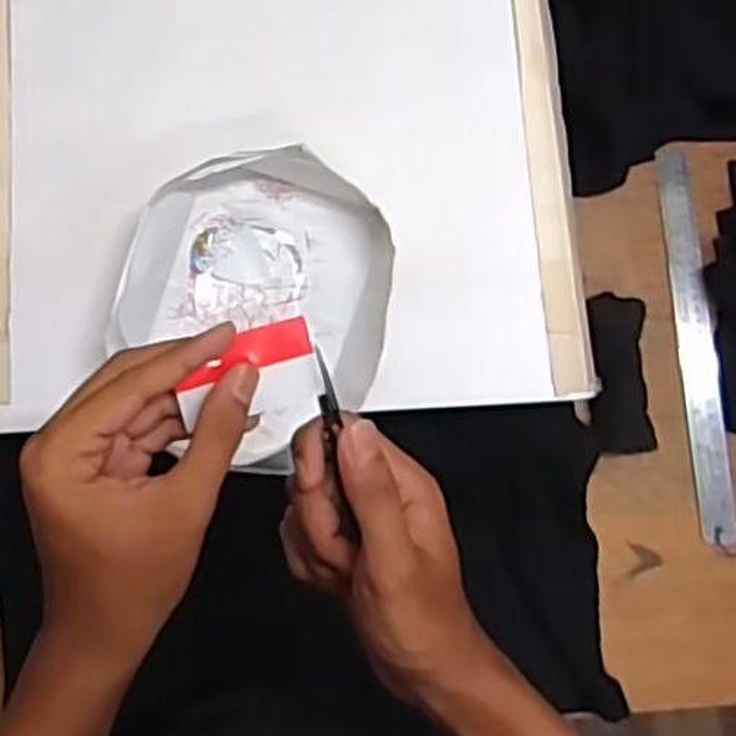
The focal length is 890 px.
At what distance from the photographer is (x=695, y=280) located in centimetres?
78.3

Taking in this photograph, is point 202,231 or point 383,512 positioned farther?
point 202,231

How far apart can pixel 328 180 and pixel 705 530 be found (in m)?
0.441

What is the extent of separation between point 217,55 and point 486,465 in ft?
1.227

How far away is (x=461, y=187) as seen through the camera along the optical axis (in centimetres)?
60.0

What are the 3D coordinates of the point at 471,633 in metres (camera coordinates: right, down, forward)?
(0.044, 0.114, 0.419)

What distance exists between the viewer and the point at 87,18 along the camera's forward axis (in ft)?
1.885

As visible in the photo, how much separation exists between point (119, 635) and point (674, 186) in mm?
621

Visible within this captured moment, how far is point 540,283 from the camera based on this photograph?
1.968ft

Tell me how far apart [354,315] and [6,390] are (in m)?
0.225

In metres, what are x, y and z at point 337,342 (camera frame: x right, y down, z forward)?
(-0.020, -0.018, 0.569)

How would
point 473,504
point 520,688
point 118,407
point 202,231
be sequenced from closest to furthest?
point 118,407 → point 520,688 → point 202,231 → point 473,504

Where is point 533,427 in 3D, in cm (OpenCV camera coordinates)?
(12.6, 4.2, 72.1)

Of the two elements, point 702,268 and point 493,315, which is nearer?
point 493,315

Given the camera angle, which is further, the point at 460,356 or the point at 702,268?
the point at 702,268

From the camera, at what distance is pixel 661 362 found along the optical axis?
2.519 ft

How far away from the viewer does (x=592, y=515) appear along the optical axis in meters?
0.750

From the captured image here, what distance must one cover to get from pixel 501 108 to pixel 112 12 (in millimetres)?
277

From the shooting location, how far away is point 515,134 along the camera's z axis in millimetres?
605

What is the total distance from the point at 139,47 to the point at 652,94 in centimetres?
42.5

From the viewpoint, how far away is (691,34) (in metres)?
0.693

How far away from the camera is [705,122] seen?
2.478ft

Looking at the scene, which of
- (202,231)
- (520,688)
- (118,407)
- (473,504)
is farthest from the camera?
(473,504)
